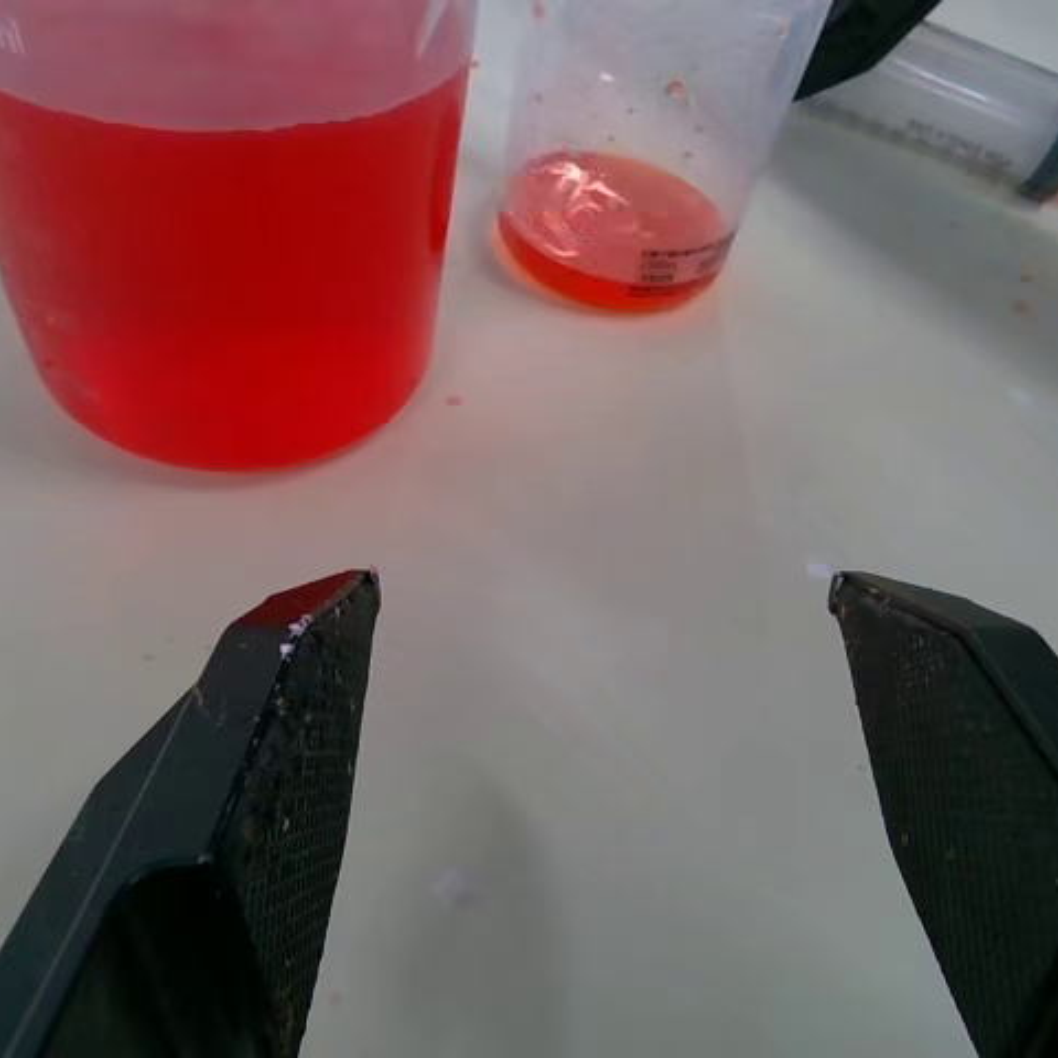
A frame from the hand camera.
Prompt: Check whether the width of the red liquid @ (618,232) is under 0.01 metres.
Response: Nope.

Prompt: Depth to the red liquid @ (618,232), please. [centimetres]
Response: 21.0 centimetres.

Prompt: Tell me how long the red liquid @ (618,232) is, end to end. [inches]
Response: 2.2 inches.

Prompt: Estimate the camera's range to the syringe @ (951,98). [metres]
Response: 0.280 metres.

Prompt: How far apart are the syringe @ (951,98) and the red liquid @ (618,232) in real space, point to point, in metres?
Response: 0.152 metres.

